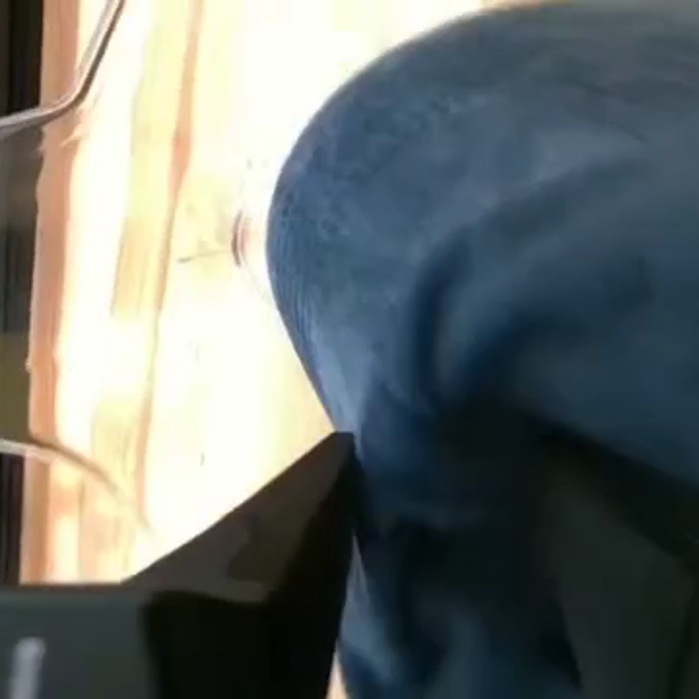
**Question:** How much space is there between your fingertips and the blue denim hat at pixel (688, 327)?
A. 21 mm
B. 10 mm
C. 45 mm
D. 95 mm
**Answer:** C

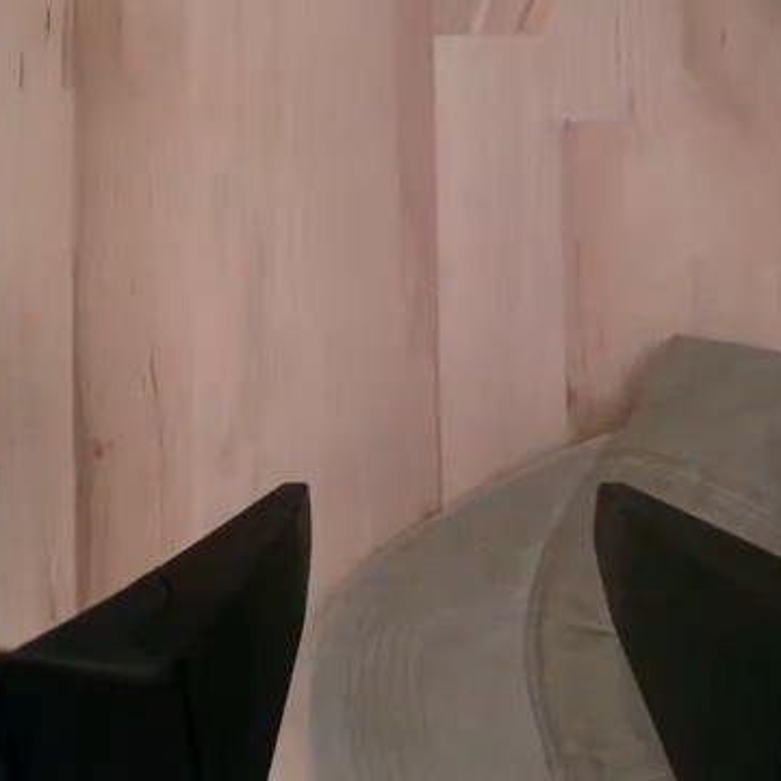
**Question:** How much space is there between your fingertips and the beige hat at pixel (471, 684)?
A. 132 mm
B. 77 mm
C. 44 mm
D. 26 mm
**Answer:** A

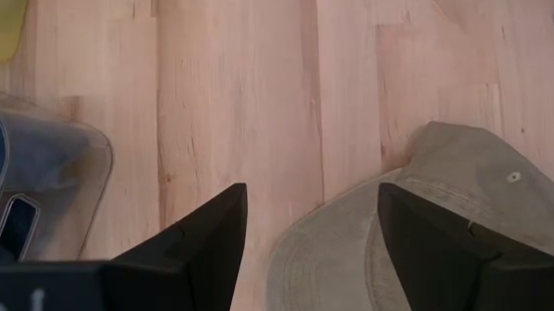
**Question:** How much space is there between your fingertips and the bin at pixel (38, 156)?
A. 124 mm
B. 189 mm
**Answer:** B

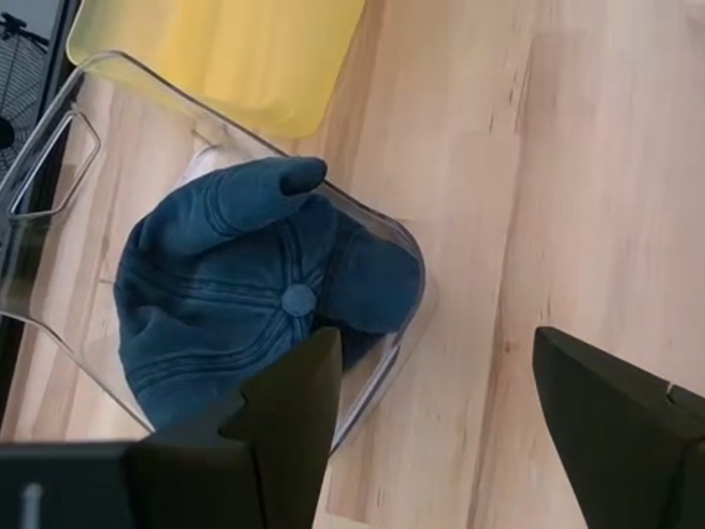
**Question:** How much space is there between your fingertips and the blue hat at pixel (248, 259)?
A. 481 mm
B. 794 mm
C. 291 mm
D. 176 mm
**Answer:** D

